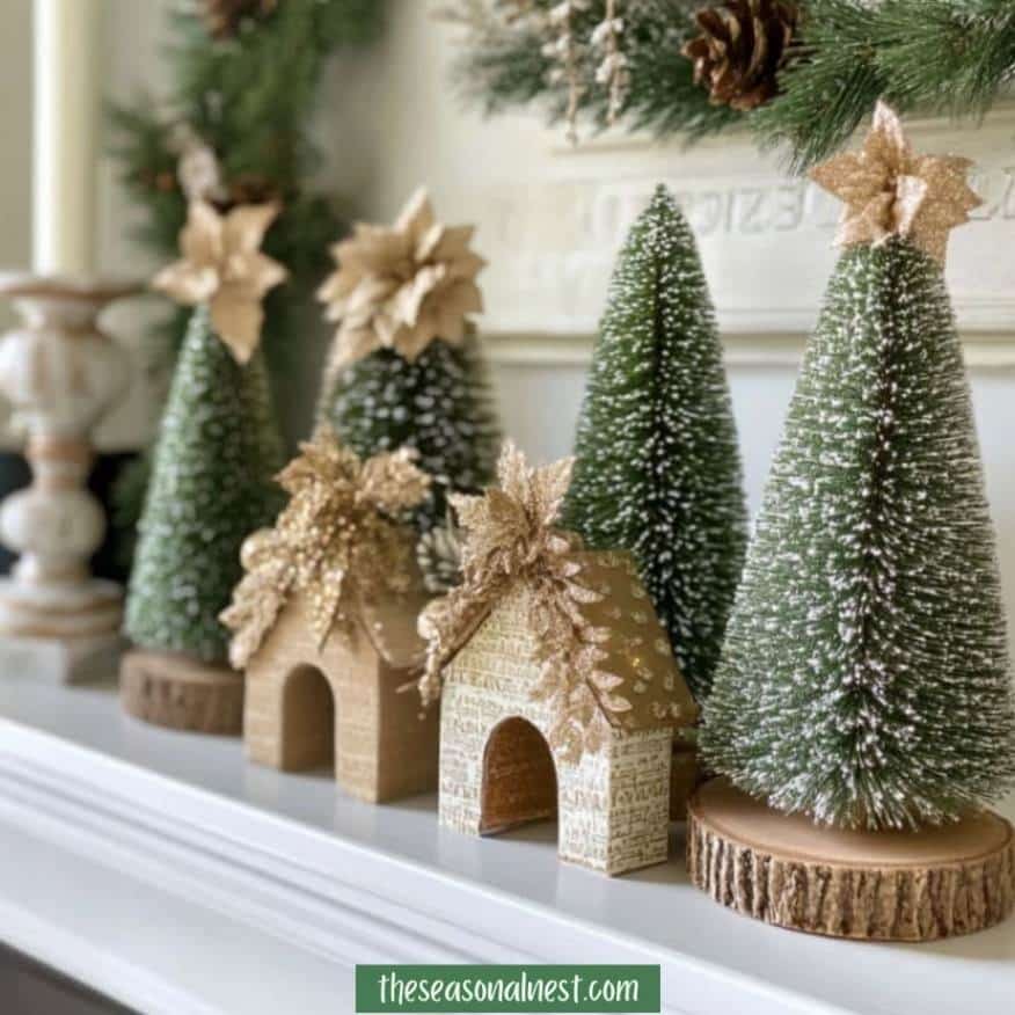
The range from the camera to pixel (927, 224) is 772 millimeters.
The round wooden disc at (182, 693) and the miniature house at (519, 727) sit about 199 millimeters from each other.
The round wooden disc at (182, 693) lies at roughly 992 millimeters from the camera.
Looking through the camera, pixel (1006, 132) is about 856 millimeters away.
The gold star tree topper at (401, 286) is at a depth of 952 millimeters.
